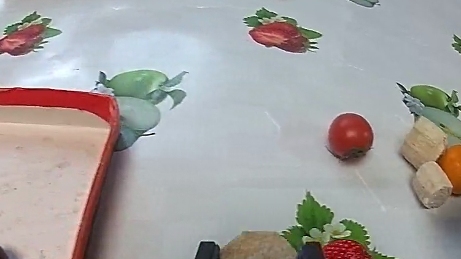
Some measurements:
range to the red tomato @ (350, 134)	25 cm
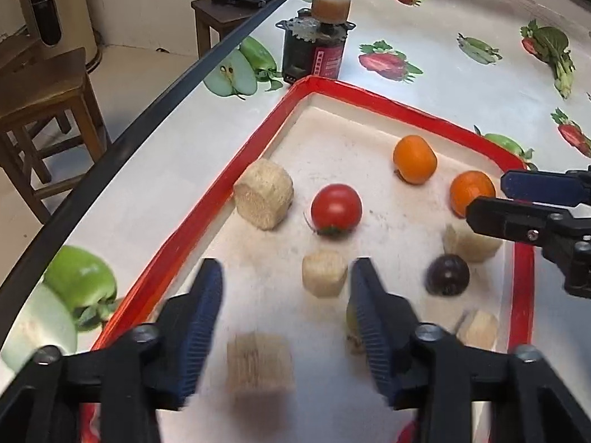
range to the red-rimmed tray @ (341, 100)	28 cm
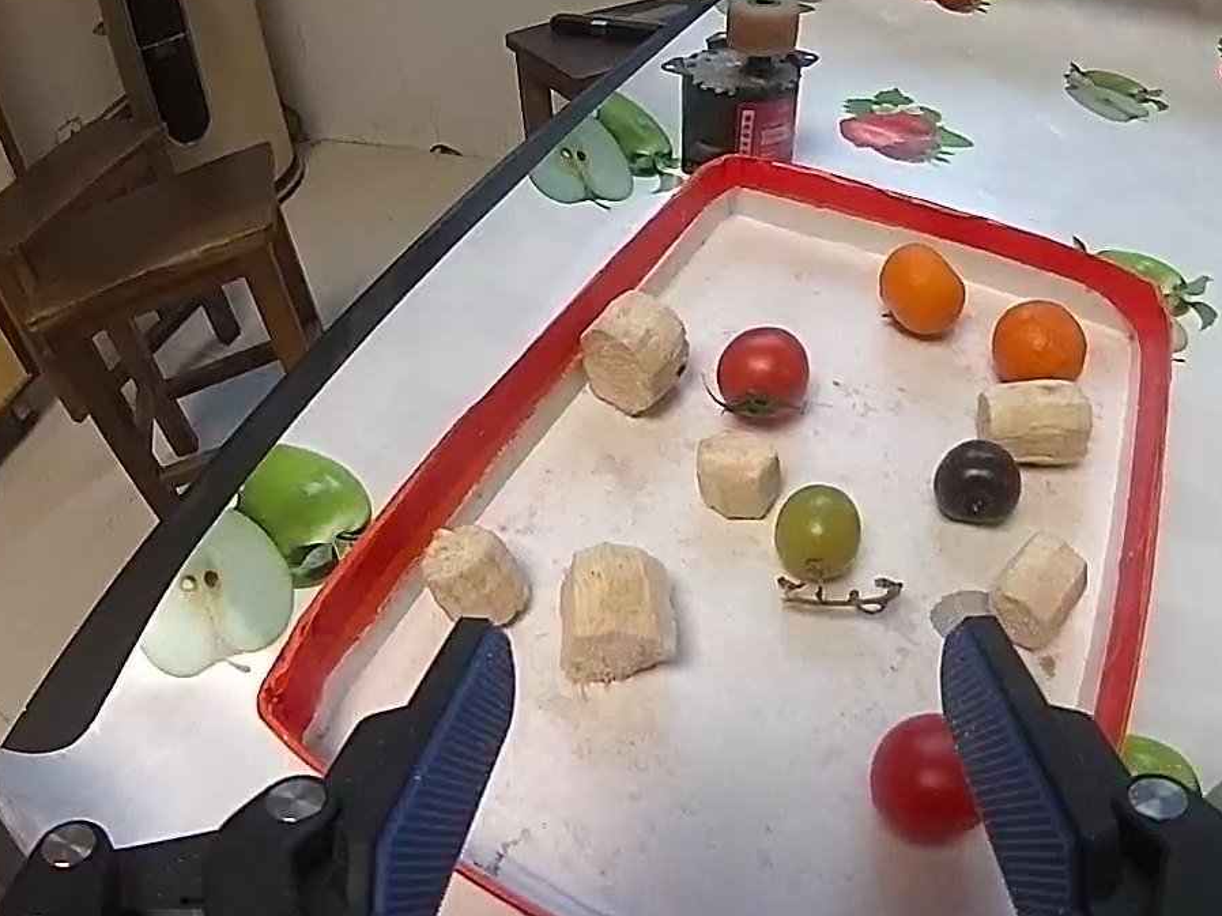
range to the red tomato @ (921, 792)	18 cm
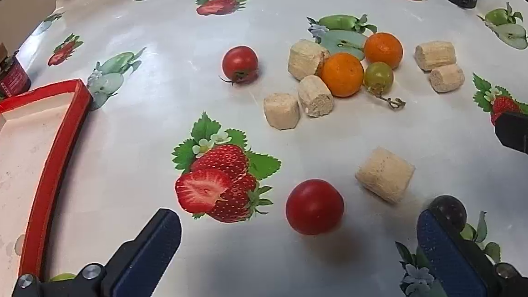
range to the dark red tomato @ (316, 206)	15 cm
